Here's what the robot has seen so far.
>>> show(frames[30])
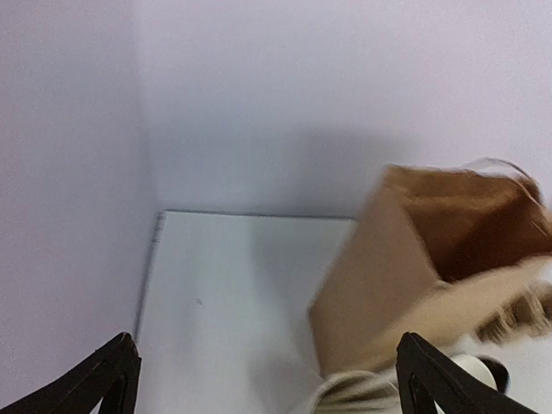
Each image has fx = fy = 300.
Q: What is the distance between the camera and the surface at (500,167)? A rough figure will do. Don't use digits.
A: Six hundred thirty-four millimetres.
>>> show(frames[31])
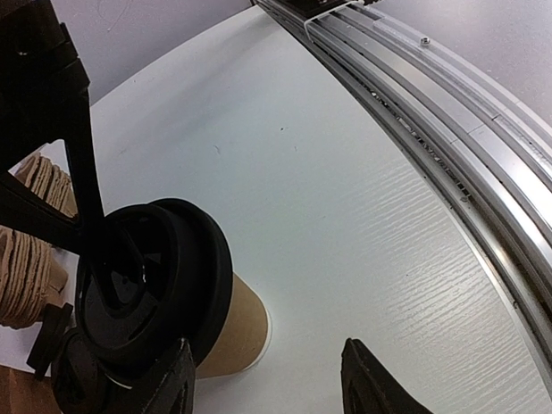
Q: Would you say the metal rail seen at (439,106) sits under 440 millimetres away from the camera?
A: Yes.
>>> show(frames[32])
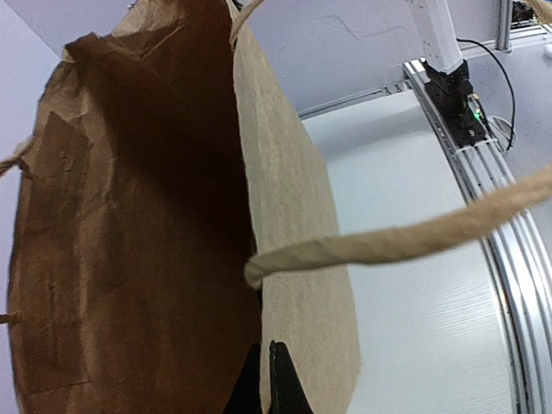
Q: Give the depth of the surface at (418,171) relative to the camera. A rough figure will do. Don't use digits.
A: Five hundred sixty-three millimetres.
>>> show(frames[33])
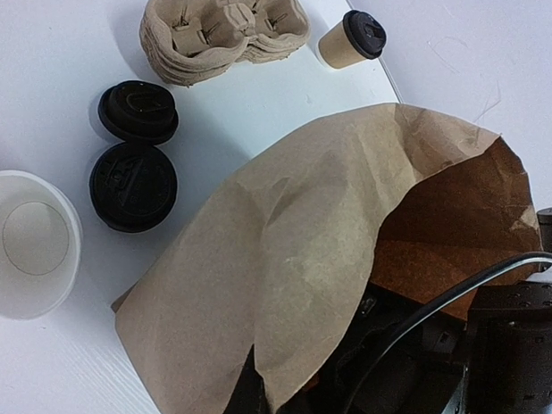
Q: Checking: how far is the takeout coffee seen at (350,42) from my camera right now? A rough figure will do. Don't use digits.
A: Four hundred nine millimetres.
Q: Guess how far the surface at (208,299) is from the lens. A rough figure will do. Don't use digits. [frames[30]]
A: Four hundred seventy-three millimetres.
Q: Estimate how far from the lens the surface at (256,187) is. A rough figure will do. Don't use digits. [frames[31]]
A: Two hundred sixty-four millimetres.
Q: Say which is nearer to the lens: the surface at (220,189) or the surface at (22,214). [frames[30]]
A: The surface at (22,214).
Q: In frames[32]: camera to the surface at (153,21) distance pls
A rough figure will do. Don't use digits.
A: One hundred seventy millimetres.
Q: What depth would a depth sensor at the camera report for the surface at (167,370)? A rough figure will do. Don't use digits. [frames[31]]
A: Seventy-one millimetres.
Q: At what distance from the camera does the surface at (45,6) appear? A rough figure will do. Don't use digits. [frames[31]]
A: Forty-four millimetres.
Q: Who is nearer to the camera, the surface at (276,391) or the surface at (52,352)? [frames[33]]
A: The surface at (276,391).
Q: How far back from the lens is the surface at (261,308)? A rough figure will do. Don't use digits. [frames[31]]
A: One hundred ninety-three millimetres.
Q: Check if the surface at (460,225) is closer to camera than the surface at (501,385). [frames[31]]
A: No.
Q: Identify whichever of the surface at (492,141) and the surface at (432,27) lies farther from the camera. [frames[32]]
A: The surface at (492,141).
